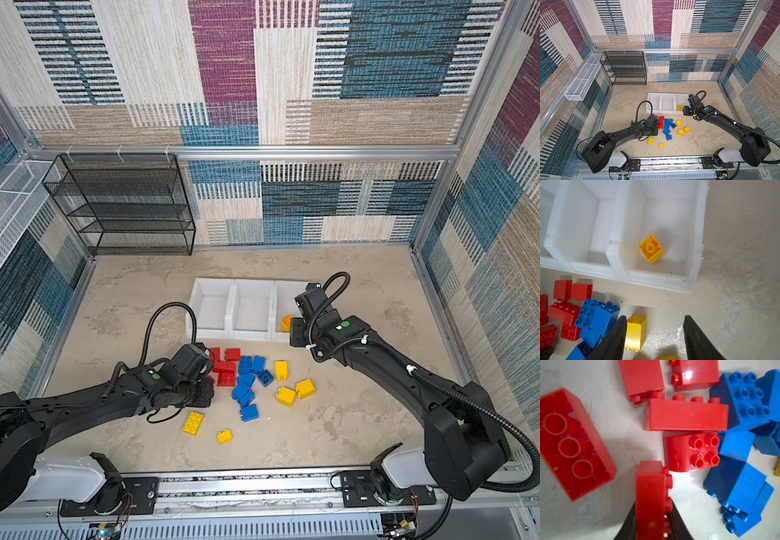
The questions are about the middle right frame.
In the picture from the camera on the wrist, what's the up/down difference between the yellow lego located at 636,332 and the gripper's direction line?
down by 9.6 centimeters

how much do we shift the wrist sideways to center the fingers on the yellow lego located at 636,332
left by 3.1 centimeters

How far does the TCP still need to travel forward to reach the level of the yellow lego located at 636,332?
5.4 centimeters

